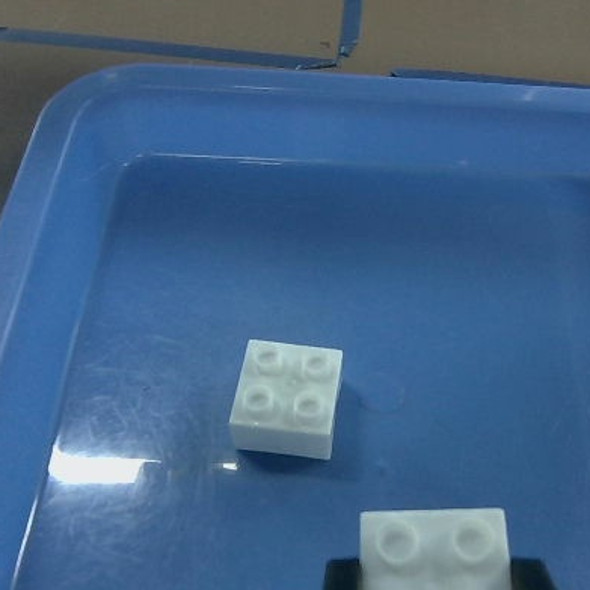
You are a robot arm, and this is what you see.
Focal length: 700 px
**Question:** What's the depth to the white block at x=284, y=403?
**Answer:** 8.8 in from the camera.

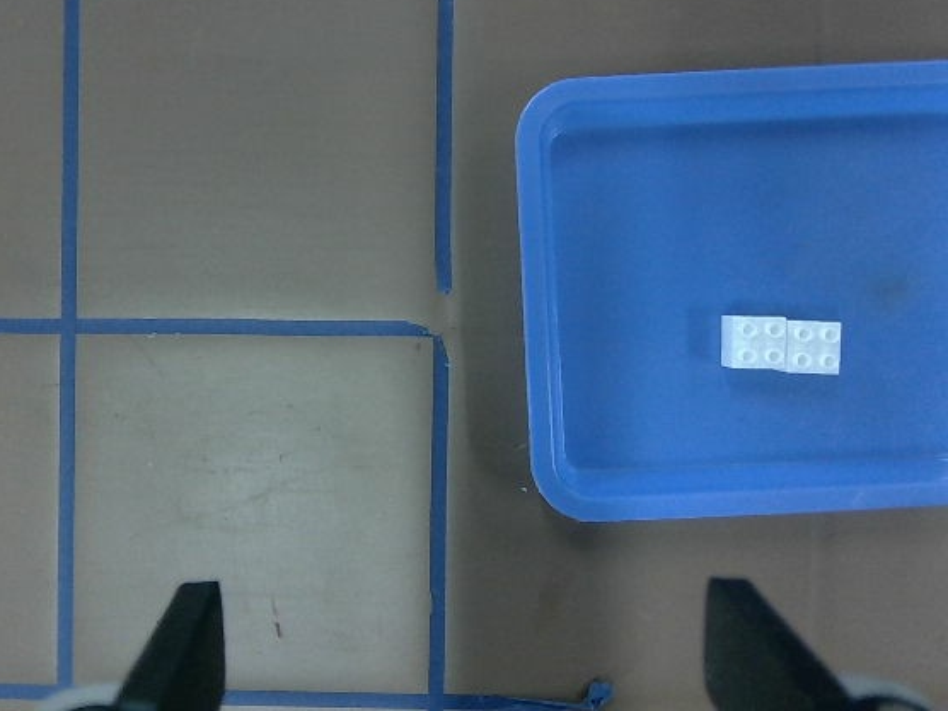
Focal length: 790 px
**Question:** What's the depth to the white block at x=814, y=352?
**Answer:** 18.9 in from the camera.

